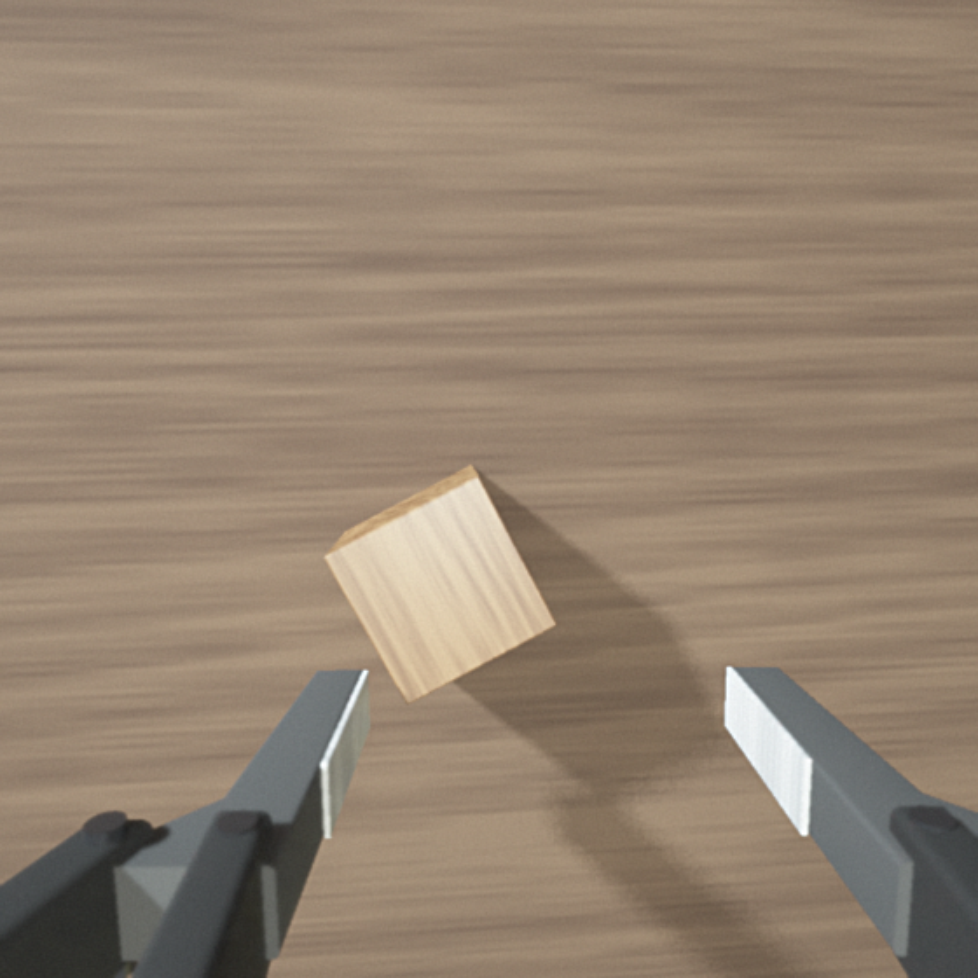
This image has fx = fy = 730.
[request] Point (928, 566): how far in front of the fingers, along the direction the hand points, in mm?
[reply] 45 mm
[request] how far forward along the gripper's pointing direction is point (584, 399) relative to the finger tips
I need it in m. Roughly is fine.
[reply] 0.04 m
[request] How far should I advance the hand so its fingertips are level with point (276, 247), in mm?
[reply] 37 mm
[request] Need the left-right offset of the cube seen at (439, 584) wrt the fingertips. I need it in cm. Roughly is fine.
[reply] 2 cm left
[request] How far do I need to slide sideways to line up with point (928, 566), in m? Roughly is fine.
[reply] 0.10 m right
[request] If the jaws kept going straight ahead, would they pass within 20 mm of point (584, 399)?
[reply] no
